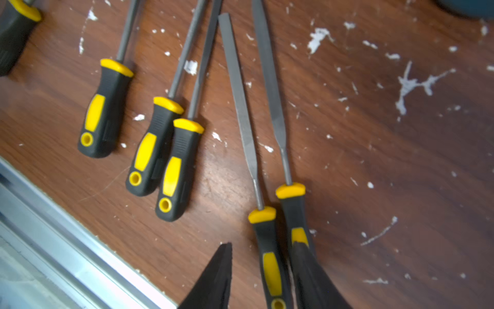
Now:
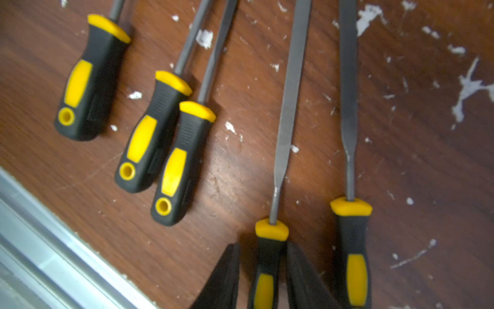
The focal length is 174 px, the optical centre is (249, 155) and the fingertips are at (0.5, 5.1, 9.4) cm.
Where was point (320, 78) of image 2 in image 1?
[285, 90]
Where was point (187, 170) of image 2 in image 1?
[183, 173]
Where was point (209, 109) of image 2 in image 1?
[197, 123]
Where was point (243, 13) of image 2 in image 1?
[219, 44]
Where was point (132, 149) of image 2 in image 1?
[138, 161]
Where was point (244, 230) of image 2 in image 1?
[235, 222]
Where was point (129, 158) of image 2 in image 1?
[136, 168]
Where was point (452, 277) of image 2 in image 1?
[415, 249]
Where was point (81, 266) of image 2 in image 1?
[101, 265]
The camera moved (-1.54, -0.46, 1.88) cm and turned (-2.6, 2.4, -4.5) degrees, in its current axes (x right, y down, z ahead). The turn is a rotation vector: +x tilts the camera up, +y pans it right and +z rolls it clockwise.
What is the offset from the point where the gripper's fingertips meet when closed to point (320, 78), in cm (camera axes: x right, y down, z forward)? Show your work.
Same point in image 1: (285, 90)
Lens distortion: small
Without the rotation = (285, 90) rotated by (2.6, -2.4, 4.5) degrees = (283, 84)
Shift in x = 283 - 320 = -37 px
Pixels from centre = 283 - 249 = 34 px
Depth = (focal length * move right - pixels from centre * move ahead) / shift = (174 * (-1.54) - 34 * 1.88) / (-37) = (-267.96 - 63.92) / (-37) = -331.88 / (-37) = 9.0 cm
Right of the camera: about 3.6 cm
Down from the camera: about -3.7 cm
From the fingertips = (right, down, depth) - fingertips = (3.6, -3.7, 9.0) - (0.5, 5.1, 9.4) = (3.1, -8.8, -0.4) cm
Between the fingers? no
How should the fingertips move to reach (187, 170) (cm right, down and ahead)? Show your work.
Same point in image 1: (183, 173)
Lens distortion: small
Without the rotation = (183, 173) rotated by (2.6, -2.4, 4.5) degrees = (174, 160)
Shift in x = 174 - 187 = -13 px
Pixels from centre = 174 - 249 = -75 px
Depth = (focal length * move right - pixels from centre * move ahead) / shift = (174 * (-1.54) - (-75) * 1.88) / (-13) = (-267.96 - (-141)) / (-13) = -126.96 / (-13) = 9.8 cm
Right of the camera = (x - centre x) * depth / focal length = (187 - 249) * 9.8 / 174 = -3.5 cm
Down from the camera = (y - centre y) * depth / focal length = (170 - 155) * 9.8 / 174 = 0.8 cm
From the fingertips = (right, down, depth) - fingertips = (-3.5, 0.8, 9.8) - (0.5, 5.1, 9.4) = (-4.0, -4.3, 0.4) cm
Between the fingers? no
